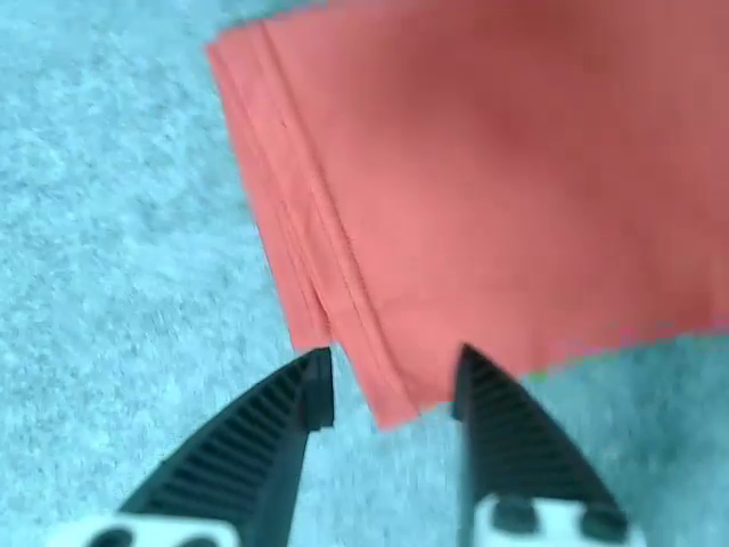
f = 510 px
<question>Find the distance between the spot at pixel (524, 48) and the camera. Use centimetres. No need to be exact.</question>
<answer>It's roughly 19 centimetres from the lens.</answer>
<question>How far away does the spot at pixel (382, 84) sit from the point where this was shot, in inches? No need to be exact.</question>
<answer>Close to 8 inches.</answer>
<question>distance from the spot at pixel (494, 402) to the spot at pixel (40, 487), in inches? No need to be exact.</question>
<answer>10 inches or so.</answer>
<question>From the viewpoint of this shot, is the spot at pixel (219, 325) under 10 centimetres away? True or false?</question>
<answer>False.</answer>
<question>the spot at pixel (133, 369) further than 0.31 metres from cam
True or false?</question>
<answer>False.</answer>
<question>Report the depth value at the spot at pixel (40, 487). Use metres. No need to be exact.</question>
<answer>The spot at pixel (40, 487) sits about 0.26 metres away.</answer>
